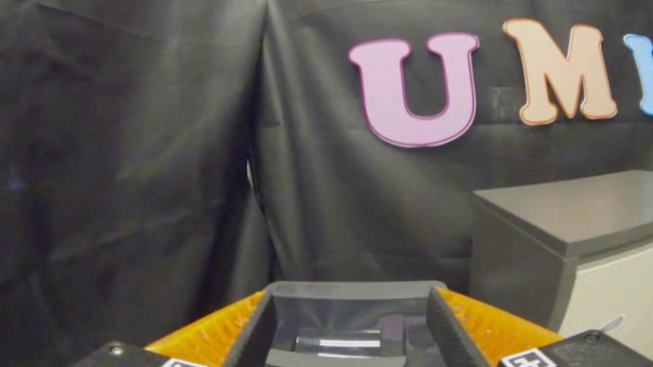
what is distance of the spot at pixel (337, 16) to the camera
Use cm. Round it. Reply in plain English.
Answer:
Estimated at 62 centimeters.
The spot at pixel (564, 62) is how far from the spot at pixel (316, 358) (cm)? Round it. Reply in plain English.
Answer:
It's about 84 centimeters.
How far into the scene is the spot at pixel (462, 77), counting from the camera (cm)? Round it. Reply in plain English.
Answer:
The depth is 58 centimeters.
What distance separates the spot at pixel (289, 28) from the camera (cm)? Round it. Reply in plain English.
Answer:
The depth is 67 centimeters.
